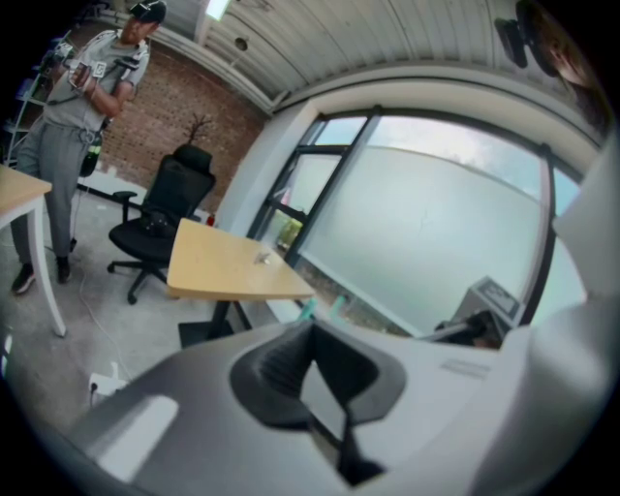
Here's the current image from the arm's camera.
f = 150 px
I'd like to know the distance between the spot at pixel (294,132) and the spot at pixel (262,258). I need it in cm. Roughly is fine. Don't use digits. one hundred ninety-two centimetres
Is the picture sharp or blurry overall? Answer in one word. Blurry
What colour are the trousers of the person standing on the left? The trousers are grey.
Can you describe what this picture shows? A tilted fisheye view of a room shows a person in a cap holding a device, an office chair, light wooden tables and large windows, with a grey surface and black gripper-like parts in the foreground.
